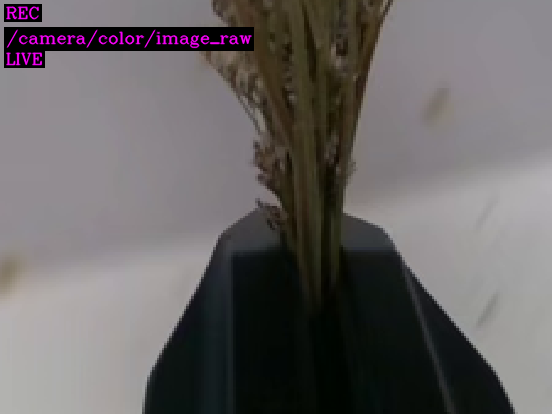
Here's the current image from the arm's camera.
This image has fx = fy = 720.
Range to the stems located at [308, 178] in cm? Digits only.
8
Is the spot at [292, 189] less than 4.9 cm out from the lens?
No.
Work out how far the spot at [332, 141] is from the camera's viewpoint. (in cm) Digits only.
8
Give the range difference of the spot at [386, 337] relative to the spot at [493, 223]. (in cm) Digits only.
-22
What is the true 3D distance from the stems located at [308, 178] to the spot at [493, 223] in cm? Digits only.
23
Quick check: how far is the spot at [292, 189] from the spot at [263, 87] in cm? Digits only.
1
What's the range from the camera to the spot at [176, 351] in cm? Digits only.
7
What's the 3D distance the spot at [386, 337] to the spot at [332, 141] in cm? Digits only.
2
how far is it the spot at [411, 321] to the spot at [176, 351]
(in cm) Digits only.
2
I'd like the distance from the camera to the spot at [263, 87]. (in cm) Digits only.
8
